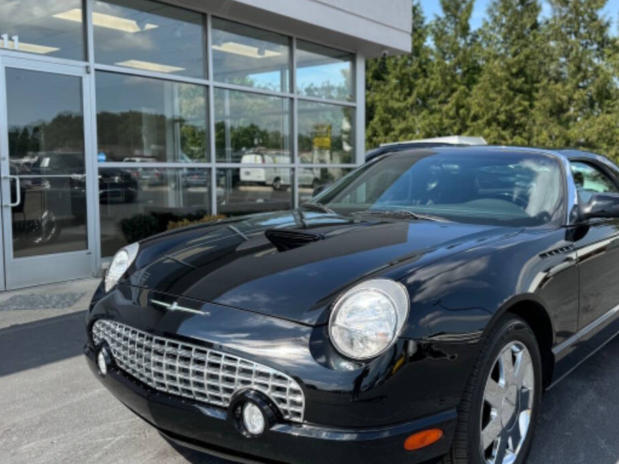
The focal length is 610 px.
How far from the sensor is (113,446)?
3088mm

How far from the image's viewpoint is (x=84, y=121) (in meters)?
7.44

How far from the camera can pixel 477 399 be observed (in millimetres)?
2304

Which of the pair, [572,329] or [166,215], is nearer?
[572,329]

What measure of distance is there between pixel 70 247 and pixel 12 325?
216 centimetres

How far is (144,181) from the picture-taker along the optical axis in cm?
818

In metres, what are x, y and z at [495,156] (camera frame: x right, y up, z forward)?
(1.16, 0.47, 3.73)

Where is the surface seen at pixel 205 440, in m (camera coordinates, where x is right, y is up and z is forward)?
(-0.38, -0.76, 2.28)

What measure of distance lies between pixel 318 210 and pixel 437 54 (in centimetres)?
2111

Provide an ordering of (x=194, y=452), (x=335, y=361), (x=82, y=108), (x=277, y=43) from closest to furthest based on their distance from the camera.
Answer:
(x=335, y=361) < (x=194, y=452) < (x=82, y=108) < (x=277, y=43)

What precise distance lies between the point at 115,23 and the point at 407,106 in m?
17.1

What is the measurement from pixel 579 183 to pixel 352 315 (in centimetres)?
229

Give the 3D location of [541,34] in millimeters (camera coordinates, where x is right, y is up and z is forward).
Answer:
(8590, 7325, 21971)

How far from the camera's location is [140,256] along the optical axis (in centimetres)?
307

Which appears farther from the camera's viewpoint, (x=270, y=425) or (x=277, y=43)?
(x=277, y=43)

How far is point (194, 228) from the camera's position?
3.47 meters

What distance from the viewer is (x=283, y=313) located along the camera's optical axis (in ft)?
7.27

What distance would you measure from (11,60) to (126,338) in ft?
17.5

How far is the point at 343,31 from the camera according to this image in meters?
10.1

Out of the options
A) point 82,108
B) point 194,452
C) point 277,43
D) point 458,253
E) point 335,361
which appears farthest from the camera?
point 277,43

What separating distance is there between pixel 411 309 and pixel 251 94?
798 cm

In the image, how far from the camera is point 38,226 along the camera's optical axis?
708 centimetres

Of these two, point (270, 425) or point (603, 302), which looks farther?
point (603, 302)
